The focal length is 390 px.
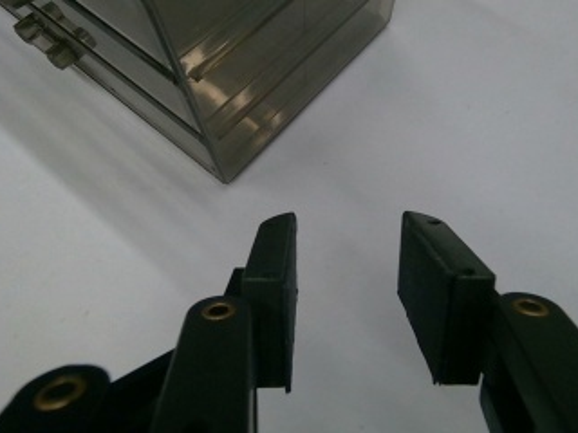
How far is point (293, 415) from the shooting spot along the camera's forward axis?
6.04 inches

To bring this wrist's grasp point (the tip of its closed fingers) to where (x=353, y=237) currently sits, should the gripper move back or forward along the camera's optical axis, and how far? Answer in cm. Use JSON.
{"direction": "forward", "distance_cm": 6.7}

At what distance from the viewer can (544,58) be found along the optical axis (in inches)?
8.27

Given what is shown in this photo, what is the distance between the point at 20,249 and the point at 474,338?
0.193m

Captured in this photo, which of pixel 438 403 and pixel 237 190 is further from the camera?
pixel 237 190

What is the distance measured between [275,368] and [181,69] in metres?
0.096

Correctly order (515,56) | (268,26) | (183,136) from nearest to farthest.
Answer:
(268,26), (183,136), (515,56)

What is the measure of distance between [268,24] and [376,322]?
125 millimetres

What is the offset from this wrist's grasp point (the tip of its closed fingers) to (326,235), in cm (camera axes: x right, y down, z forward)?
(0.1, 0.2, 6.8)

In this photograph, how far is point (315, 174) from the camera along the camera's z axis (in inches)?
7.52

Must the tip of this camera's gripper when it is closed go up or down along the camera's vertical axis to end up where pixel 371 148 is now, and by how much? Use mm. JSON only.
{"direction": "up", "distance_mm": 40}

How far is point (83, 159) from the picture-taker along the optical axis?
0.201m

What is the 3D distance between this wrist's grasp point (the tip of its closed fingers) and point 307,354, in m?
0.071

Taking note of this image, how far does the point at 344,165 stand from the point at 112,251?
0.115 m

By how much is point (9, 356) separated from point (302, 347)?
12.1 cm

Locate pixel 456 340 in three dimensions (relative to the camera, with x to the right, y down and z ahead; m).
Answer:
(0.032, 0.024, 0.073)

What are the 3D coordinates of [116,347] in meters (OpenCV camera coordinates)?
(-0.071, 0.054, 0.167)

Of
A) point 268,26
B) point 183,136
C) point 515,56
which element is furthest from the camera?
point 515,56

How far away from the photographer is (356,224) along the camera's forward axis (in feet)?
0.592

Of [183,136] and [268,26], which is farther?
[183,136]

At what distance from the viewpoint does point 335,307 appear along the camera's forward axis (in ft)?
0.549

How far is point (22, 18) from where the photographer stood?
7.84 inches

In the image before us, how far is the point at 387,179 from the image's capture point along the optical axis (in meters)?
0.188

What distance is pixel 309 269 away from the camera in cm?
17.4

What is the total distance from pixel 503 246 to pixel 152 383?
0.161m

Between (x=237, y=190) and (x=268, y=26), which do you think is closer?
(x=268, y=26)

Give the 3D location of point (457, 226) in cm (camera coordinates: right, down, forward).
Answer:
(7.8, 0.5, 17.7)
